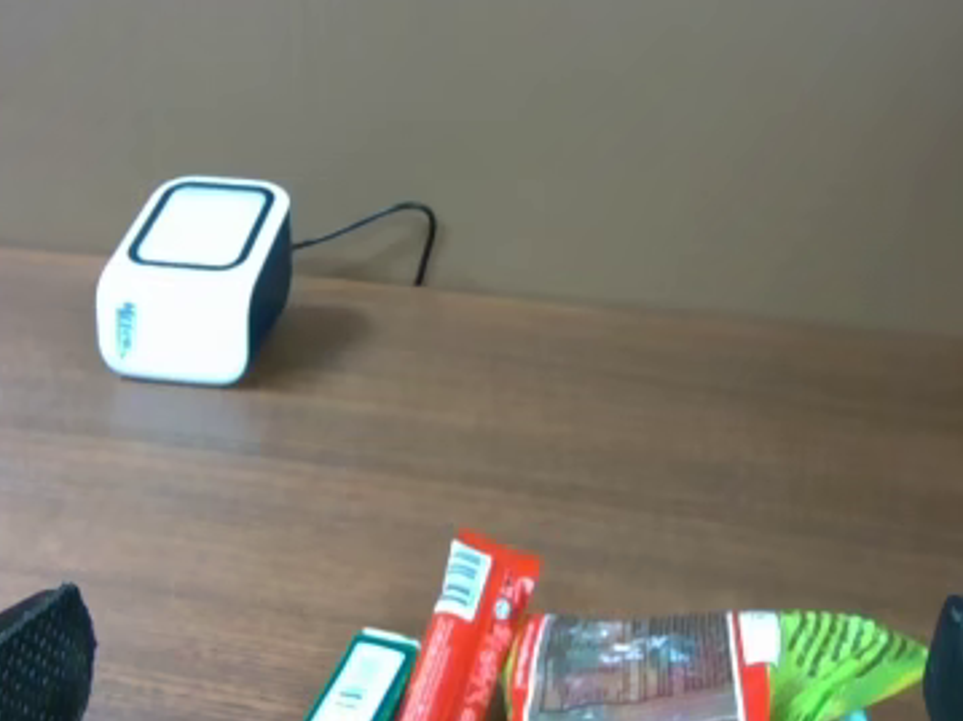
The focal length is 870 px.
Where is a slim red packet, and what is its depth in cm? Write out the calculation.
Position in the image: (492, 572)
Edges: (417, 664), (491, 689)
Apparent span = √((491 − 417)² + (689 − 664)²) = 78 px
Physical span ≈ 2.3 cm
Distance from the camera = focal length × physical span / apparent span = 870 × 2.3 / 78 = 25.7 cm
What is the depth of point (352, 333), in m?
0.573
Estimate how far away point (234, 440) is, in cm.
45.3
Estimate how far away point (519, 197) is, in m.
0.619
